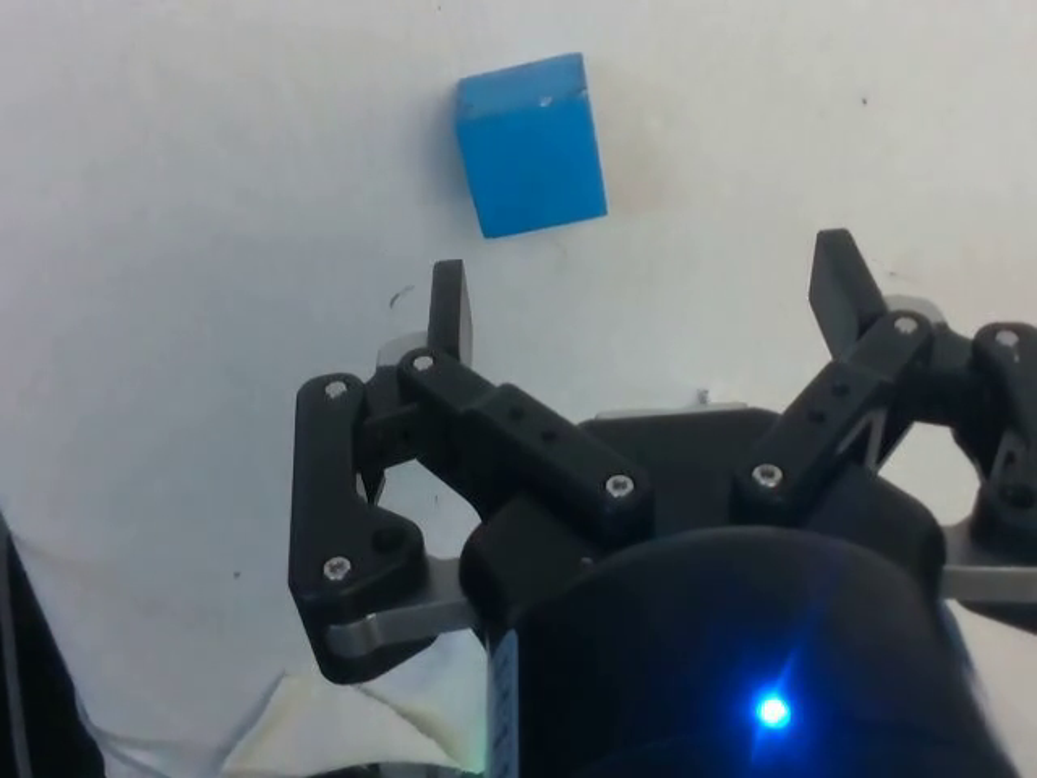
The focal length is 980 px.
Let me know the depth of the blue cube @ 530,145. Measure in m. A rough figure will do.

0.36

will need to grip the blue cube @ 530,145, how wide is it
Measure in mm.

49

